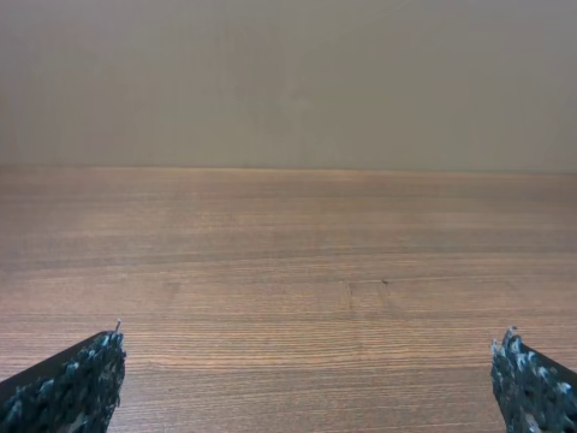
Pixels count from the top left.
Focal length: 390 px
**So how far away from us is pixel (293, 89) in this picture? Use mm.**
approximately 573 mm

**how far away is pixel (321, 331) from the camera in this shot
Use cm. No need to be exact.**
approximately 33 cm

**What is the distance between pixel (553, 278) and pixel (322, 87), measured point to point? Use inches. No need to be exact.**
approximately 15 in

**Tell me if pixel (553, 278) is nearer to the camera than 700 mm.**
yes

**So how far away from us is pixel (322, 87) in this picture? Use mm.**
approximately 570 mm

